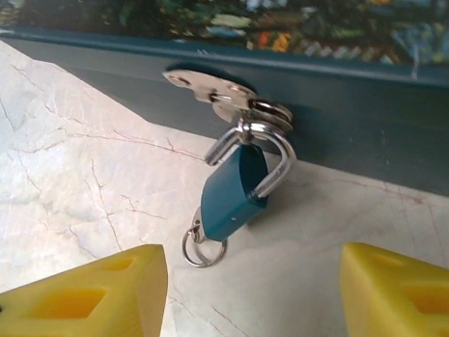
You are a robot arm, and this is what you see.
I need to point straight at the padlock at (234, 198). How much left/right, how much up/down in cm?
0.5 cm to the left / 0.4 cm up.
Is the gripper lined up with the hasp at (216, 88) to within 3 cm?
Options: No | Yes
No
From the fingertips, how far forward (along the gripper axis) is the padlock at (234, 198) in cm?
2.0 cm.
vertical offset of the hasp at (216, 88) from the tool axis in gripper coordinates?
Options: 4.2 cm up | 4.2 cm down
4.2 cm up
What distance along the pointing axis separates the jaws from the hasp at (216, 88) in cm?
1.0 cm.
